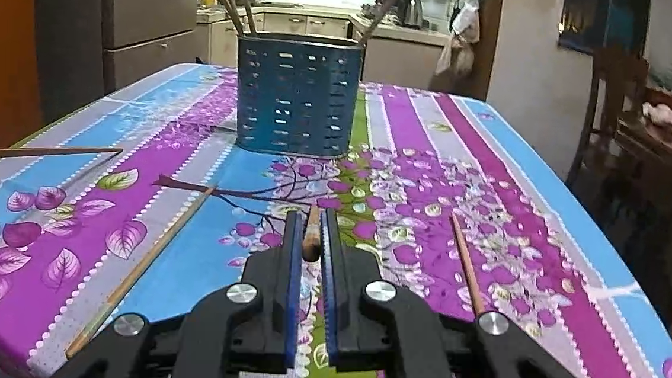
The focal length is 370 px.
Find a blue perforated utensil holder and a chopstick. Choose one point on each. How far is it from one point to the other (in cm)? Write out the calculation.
Blue perforated utensil holder: pixel (297, 84), depth ≈ 41.7 cm
Chopstick: pixel (172, 231), depth ≈ 28.8 cm
Gap in the image plane ≈ 17.5 cm
Depth gap = 41.7 - 28.8 = 12.9 cm
Distance = √(gap in the image plane² + depth gap²) = √(17.5² + 12.9²) = 21.7 cm
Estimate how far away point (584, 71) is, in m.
1.477
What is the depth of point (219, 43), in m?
1.960
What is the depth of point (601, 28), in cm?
145.0
